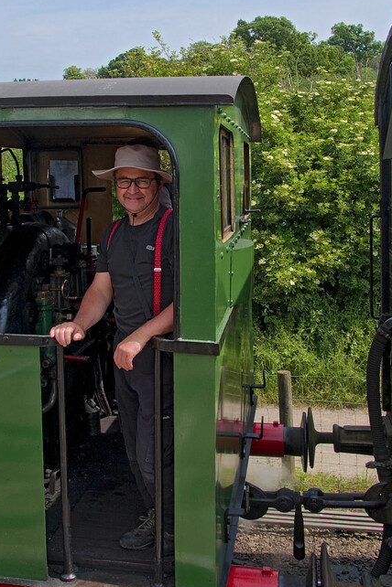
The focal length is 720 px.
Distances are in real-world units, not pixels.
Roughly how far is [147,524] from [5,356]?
43.6 inches

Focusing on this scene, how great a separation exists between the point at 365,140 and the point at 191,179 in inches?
280

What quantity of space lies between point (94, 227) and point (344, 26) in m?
43.2

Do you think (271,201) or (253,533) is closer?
(253,533)

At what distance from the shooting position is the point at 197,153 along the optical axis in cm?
274

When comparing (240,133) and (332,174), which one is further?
(332,174)

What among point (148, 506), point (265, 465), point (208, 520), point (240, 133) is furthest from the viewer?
point (265, 465)

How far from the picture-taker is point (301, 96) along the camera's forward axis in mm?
10080

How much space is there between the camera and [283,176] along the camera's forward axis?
934cm

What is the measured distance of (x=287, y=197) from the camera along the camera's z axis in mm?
9123

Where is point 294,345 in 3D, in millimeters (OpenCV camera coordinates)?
(1198, 632, 8795)

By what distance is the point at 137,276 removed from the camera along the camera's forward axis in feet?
10.5

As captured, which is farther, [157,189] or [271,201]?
[271,201]

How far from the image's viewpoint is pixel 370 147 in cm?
925

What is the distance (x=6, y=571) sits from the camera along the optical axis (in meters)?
3.08

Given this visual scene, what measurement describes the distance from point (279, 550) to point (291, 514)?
580mm

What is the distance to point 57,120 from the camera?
2846mm

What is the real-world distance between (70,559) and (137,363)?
2.93ft

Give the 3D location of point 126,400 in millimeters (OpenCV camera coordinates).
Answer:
(-329, 511, 3395)

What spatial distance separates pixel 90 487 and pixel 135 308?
4.57 feet

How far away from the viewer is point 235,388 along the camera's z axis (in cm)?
391

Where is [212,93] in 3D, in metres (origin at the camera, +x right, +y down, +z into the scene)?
(0.06, -0.74, 2.69)

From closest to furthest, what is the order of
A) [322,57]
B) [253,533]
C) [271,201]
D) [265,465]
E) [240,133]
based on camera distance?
[240,133] → [253,533] → [265,465] → [271,201] → [322,57]
